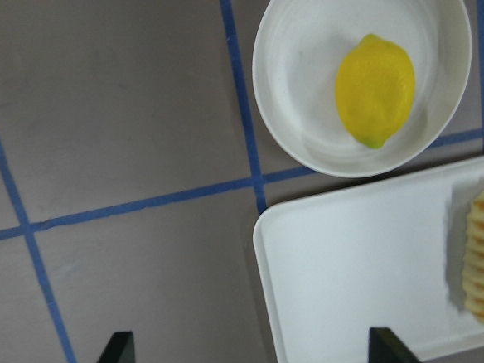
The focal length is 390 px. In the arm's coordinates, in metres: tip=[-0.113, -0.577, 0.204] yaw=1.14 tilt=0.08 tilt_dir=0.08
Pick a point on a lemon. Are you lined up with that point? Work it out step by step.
Lemon: at (376, 82)
Going straight down, the gripper lands at: (224, 220)
Error right in the picture ≈ 0.128 m
Error up in the picture ≈ 0.121 m
Picture right, in the arm's axes = (cos(yaw), sin(yaw)) = (cos(1.14), sin(1.14)) = (0.418, 0.909)
Picture up, in the arm's axes = (-sin(yaw), cos(yaw)) = (-0.909, 0.418)
Move = error right × picture right + error up × picture up = 0.128 × (0.418, 0.909) + 0.121 × (-0.909, 0.418) = (-0.056, 0.167) m
Goal = tip + move = (-0.113, -0.577) + (-0.056, 0.167) = (-0.169, -0.410) m
Distance to move = √((-0.056)² + 0.167²) = 0.176 m
Lined up (within 0.02 m)? 0.176 ≥ 0.02, so no
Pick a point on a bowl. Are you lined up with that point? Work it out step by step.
Bowl: at (306, 36)
Going straight down, the gripper lands at: (224, 220)
Error right in the picture ≈ 0.071 m
Error up in the picture ≈ 0.161 m
Picture right, in the arm's axes = (cos(yaw), sin(yaw)) = (cos(1.14), sin(1.14)) = (0.418, 0.909)
Picture up, in the arm's axes = (-sin(yaw), cos(yaw)) = (-0.909, 0.418)
Move = error right × picture right + error up × picture up = 0.071 × (0.418, 0.909) + 0.161 × (-0.909, 0.418) = (-0.117, 0.132) m
Goal = tip + move = (-0.113, -0.577) + (-0.117, 0.132) = (-0.230, -0.445) m
Distance to move = √((-0.117)² + 0.132²) = 0.176 m
Lined up (within 0.02 m)? 0.176 ≥ 0.02, so no
